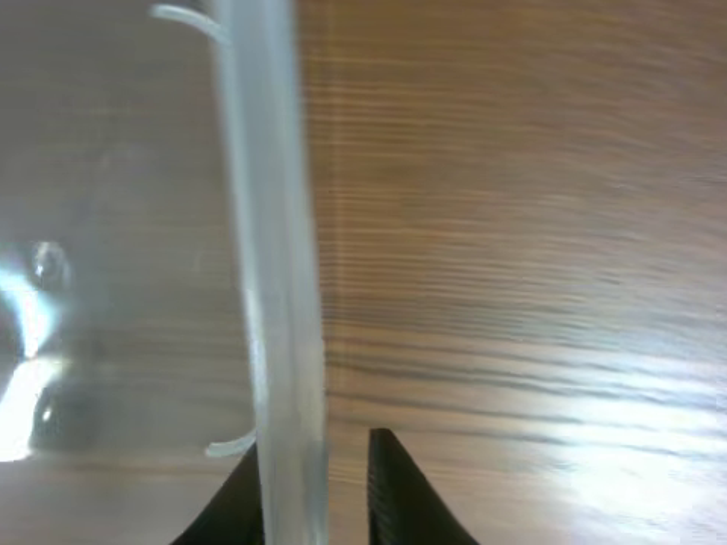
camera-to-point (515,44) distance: 13.5cm
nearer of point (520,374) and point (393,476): Point (393,476)
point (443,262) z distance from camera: 15.5cm
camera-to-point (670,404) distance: 16.9cm
